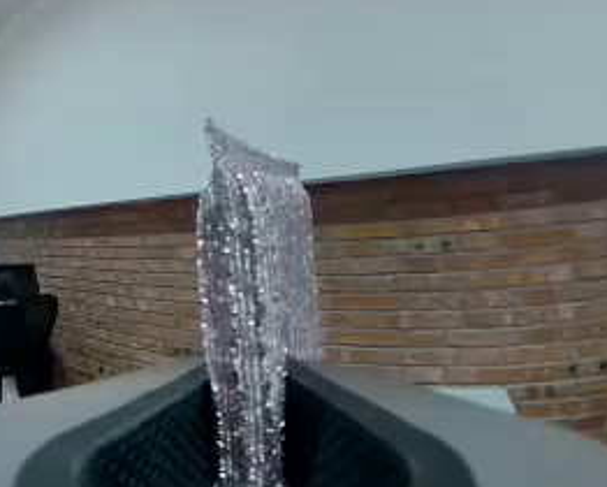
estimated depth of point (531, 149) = 0.87 m
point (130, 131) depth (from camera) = 1.33 m
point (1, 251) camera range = 1.91 m
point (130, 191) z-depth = 1.31 m
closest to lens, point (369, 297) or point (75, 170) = point (369, 297)
